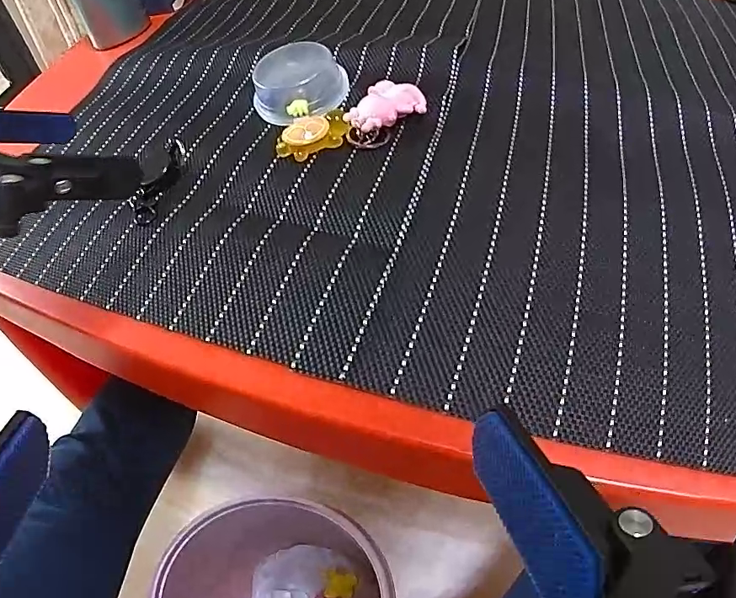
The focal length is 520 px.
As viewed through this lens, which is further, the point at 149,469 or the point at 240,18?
the point at 149,469

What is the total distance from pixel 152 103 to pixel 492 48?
9.61 inches

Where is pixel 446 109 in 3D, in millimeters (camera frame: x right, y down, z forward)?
(47, -104, 276)

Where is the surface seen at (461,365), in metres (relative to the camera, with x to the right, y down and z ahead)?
(0.035, 0.024, 0.188)

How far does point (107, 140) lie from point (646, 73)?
36.9 centimetres

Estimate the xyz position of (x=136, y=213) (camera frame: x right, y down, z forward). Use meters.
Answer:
(-0.126, -0.047, 0.260)

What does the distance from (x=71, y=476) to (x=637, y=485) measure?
424 mm

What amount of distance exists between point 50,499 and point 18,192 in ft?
1.10

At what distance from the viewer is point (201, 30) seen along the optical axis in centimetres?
40.3

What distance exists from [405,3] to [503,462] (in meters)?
0.38

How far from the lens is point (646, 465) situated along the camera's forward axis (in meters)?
0.15

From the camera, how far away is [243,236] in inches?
9.38

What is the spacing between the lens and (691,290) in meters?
0.19

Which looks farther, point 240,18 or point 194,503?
point 194,503

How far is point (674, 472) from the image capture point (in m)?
0.15

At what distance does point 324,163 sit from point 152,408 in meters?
0.38

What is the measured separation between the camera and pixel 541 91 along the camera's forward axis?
27.7cm

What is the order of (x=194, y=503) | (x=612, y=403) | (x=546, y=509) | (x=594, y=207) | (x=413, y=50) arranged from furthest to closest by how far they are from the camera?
(x=194, y=503), (x=413, y=50), (x=594, y=207), (x=612, y=403), (x=546, y=509)

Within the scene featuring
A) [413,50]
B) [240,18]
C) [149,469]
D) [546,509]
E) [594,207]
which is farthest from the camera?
[149,469]

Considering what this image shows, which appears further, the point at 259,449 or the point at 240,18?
the point at 259,449

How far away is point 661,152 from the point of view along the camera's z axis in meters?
0.24

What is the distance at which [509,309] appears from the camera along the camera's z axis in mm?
199

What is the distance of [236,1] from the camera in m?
0.43
